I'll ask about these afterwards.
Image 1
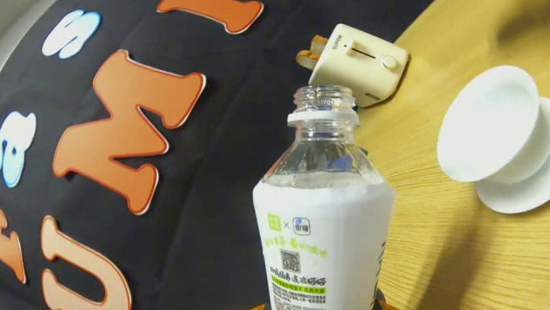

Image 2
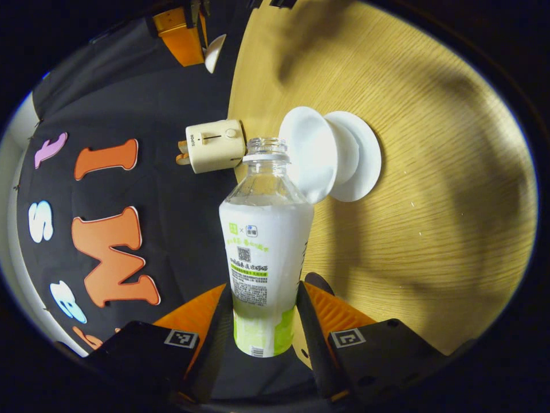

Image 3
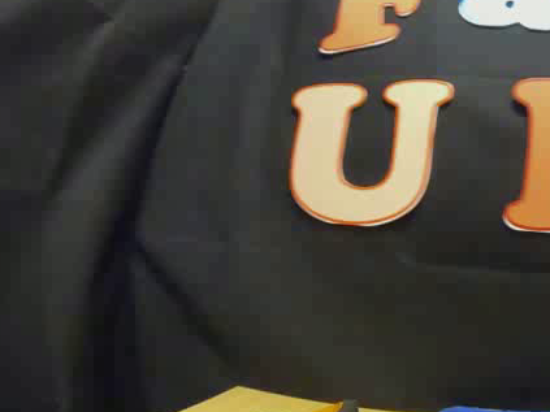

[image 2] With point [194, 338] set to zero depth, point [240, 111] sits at 33.6 centimetres.
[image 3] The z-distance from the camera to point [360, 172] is 68.9 centimetres.
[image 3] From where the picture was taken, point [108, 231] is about 78.6 centimetres away.
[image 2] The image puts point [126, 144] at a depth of 42.1 centimetres.
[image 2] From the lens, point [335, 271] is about 20.5 centimetres away.
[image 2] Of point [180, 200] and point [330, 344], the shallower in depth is point [330, 344].
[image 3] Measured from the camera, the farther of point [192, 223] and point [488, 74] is point [192, 223].
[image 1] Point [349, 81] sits 44.7 centimetres from the camera.
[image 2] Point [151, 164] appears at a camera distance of 46.2 centimetres.
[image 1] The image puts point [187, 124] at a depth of 56.6 centimetres.
